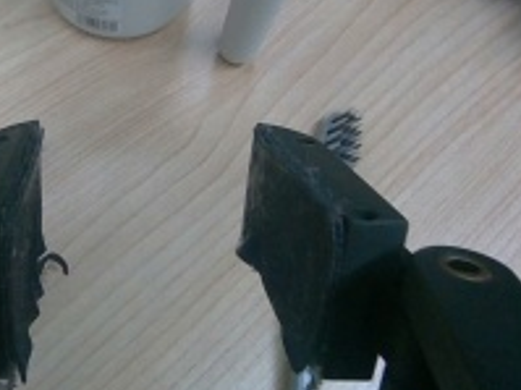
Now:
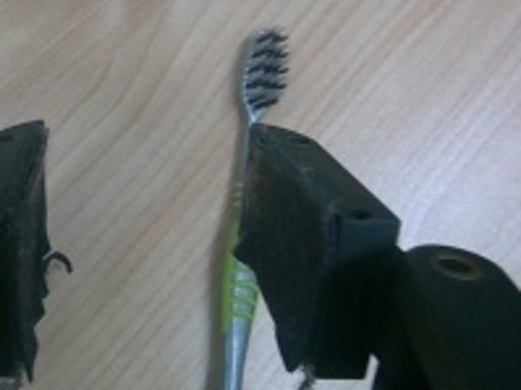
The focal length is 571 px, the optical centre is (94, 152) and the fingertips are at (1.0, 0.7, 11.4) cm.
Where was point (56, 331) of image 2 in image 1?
[131, 358]
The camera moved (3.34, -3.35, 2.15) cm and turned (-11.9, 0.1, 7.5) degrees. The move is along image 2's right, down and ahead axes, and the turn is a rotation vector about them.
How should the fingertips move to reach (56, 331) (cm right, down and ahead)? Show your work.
Match in image 1: (131, 358)
Lens distortion: small
With the camera's turn undone = (131, 358) rotated by (11.9, -0.1, -7.5) degrees = (146, 226)
Shift in y = 226 − 331 = -105 px
Pixels from centre = 226 − 152 = 74 px
Depth = (focal length × move down − pixels from centre × move ahead) / shift = (571 × (-3.35) − 74 × 2.15) / (-105) = (-1912.85 − 159.1) / (-105) = -2071.95 / (-105) = 19.7 cm
Right of the camera = (x − centre x) × depth / focal length = (56 − 94) × 19.7 / 571 = -1.3 cm
Down from the camera = (y − centre y) × depth / focal length = (331 − 152) × 19.7 / 571 = 6.2 cm
Offset = (right, down, depth) − fingertips = (-1.3, 6.2, 19.7) − (1.0, 0.7, 11.4) = (-2.3, 5.5, 8.3) cm
Between the fingers? no
